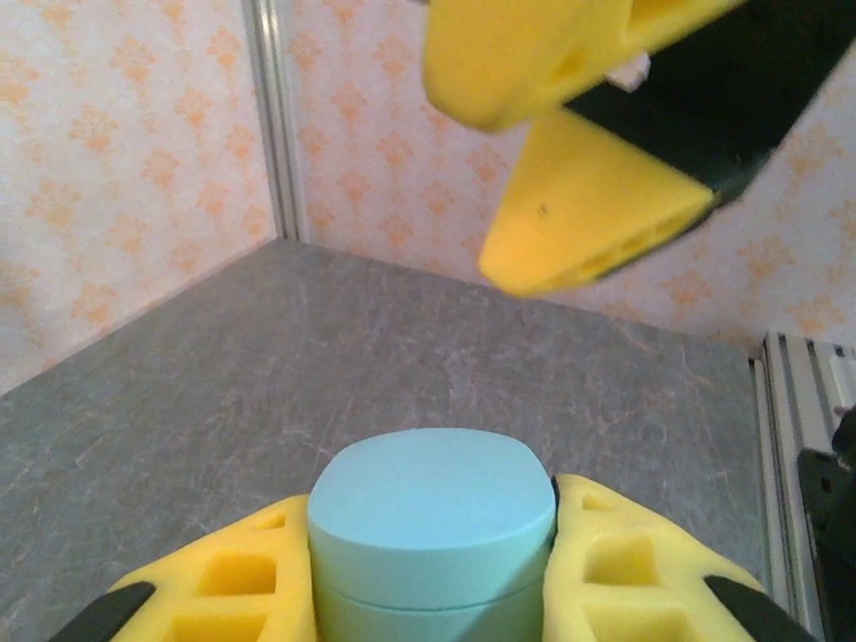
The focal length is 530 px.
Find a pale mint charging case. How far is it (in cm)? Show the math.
Pixel: (432, 520)
Edges: (309, 534), (551, 534)
Size in pixels = 551 - 309 = 242 px
Real size ≈ 3.3 cm
Depth = focal length · real size / size in pixels = 530 · 3.3 / 242 = 7.2 cm
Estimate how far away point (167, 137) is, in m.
0.666
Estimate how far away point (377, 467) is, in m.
0.083
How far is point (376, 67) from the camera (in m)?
0.710
